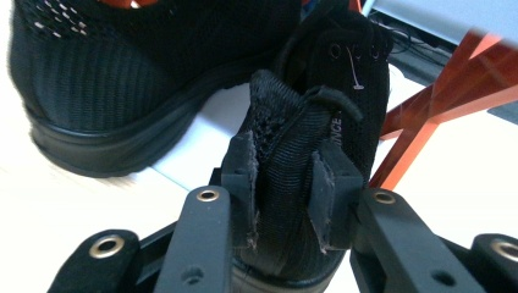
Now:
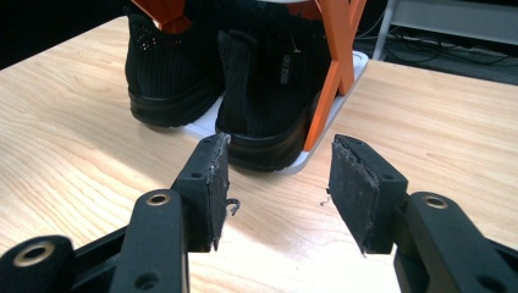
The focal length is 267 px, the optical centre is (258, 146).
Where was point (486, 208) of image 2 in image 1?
out of view
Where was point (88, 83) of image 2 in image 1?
out of view
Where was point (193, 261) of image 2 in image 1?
out of view
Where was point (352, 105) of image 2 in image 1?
hidden
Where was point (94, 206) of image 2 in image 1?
out of view
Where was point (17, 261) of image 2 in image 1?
on the gripper
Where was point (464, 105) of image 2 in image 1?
out of view
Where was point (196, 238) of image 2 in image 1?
on the gripper
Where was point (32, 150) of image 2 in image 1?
out of view
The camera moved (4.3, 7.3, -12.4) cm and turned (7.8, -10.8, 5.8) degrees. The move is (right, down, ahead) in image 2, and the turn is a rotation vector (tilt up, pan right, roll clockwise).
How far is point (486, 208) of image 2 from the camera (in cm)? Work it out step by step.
Same point in image 1: out of view, so can't triangulate
Depth ~ 22.8 cm
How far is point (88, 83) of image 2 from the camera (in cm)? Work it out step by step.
Same point in image 1: out of view, so can't triangulate
Depth ~ 42.1 cm
